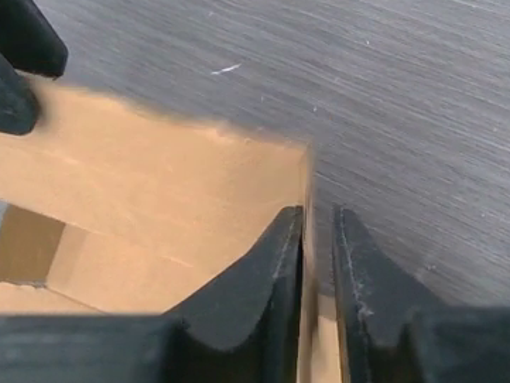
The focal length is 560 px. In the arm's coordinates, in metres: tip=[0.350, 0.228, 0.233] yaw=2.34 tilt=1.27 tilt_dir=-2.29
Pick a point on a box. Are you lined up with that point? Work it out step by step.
Box: pixel (136, 202)
Where the gripper would land if lowered straight down: (400, 305)
Error right in the image ~ -0.070 m
Error up in the image ~ 0.014 m
Image right, in the arm's axes = (cos(yaw), sin(yaw)) = (cos(2.34), sin(2.34)) = (-0.696, 0.718)
Image up, in the arm's axes = (-sin(yaw), cos(yaw)) = (-0.718, -0.696)
Move = error right * image right + error up * image up = -0.070 * (-0.696, 0.718) + 0.014 * (-0.718, -0.696) = (0.039, -0.060) m
New position = tip + move = (0.350, 0.228) + (0.039, -0.060) = (0.389, 0.168) m
Distance to move = sqrt(0.039**2 + (-0.060)**2) = 0.072 m
Lined up (within 0.02 m)? 0.072 >= 0.02, so no
